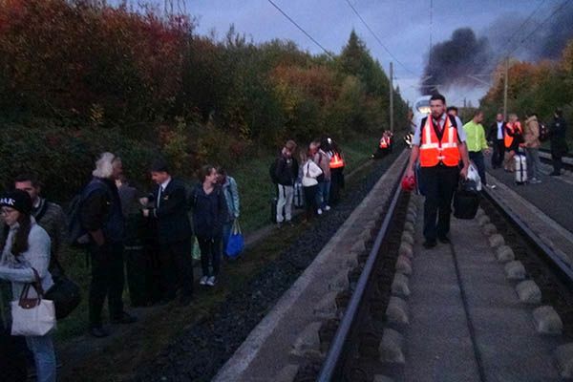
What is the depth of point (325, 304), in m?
7.264
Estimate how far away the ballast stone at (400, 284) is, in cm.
780.9
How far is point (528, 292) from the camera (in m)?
7.266
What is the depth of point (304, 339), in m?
6.102
